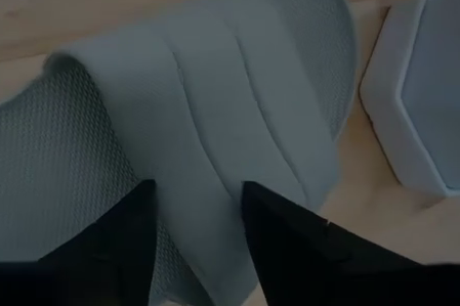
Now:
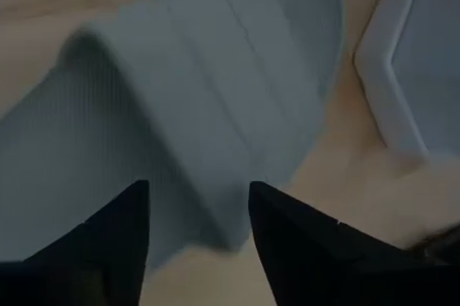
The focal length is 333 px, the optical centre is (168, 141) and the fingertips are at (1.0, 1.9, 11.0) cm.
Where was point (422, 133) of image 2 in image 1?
[441, 169]
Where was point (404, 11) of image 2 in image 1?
[409, 42]
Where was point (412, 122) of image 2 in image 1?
[428, 158]
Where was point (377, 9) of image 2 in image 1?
[380, 41]
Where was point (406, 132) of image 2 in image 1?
[422, 169]
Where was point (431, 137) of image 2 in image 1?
[452, 174]
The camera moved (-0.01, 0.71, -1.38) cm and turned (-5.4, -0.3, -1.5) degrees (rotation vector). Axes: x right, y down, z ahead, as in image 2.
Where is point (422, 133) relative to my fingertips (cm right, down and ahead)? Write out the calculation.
Same point in image 1: (441, 169)
Lens distortion: small
Corrected for the turn = (441, 169) rotated by (5.4, 0.3, 1.5) degrees = (442, 145)
Disparity in x = 442 - 422 = 20 px
Pixels from centre = 442 - 168 = 274 px
Depth = (focal length · move right - pixels from centre · move ahead) / disparity = (333 · (-0.01) - 274 · (-1.38)) / 20 = (-3.33 - (-378.12)) / 20 = 374.79 / 20 = 18.7 cm
Right of the camera ≈ 14.4 cm
Down from the camera ≈ -0.4 cm
From the fingertips = (right, down, depth) - fingertips = (14.4, -0.4, 18.7) - (1.0, 1.9, 11.0) = (13.4, -2.3, 7.7) cm
Between the fingers? no
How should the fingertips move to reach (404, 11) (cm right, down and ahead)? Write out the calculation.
Same point in image 1: (409, 42)
Lens distortion: small
Corrected for the turn = (409, 42) rotated by (5.4, 0.3, 1.5) degrees = (423, 13)
Disparity in x = 423 - 404 = 19 px
Pixels from centre = 423 - 168 = 255 px
Depth = (focal length · move right - pixels from centre · move ahead) / disparity = (333 · (-0.01) - 255 · (-1.38)) / 19 = (-3.33 - (-351.9)) / 19 = 348.57 / 19 = 18.3 cm
Right of the camera ≈ 13.1 cm
Down from the camera ≈ -7.3 cm
From the fingertips = (right, down, depth) - fingertips = (13.1, -7.3, 18.3) - (1.0, 1.9, 11.0) = (12.1, -9.2, 7.3) cm
Between the fingers? no
